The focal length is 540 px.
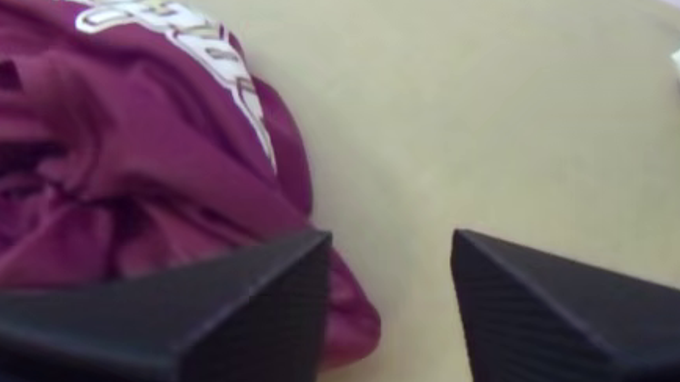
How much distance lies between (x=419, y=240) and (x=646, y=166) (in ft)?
0.46

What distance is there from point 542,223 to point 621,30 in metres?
0.19

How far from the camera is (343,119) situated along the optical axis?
28.3 cm

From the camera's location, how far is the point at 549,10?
34.3 centimetres

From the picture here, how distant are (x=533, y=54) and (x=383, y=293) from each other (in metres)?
0.19

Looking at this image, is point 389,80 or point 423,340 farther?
point 389,80

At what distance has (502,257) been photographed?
0.256ft

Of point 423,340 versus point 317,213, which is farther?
point 317,213

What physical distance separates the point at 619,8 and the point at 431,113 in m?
0.20

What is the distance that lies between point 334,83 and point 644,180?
18.2 cm

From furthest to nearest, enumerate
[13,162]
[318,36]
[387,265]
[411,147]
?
[318,36] → [411,147] → [387,265] → [13,162]

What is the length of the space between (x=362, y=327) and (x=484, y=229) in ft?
0.27

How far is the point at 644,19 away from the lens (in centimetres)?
34.4

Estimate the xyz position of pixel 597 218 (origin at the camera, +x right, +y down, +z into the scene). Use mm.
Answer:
(127, 17, 247)

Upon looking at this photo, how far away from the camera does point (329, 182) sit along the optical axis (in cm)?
26.0

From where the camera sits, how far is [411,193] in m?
0.26

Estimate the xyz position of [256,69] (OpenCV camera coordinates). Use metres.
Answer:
(-0.049, -0.069, 0.303)

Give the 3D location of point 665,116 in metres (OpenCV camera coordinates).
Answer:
(0.199, -0.040, 0.286)

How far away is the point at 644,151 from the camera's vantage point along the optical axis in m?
0.27

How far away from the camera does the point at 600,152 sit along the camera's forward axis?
0.889 ft

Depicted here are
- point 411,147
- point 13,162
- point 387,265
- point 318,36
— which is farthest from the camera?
point 318,36

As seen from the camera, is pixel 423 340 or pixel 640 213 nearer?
pixel 423 340

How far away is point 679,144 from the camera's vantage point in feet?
0.90
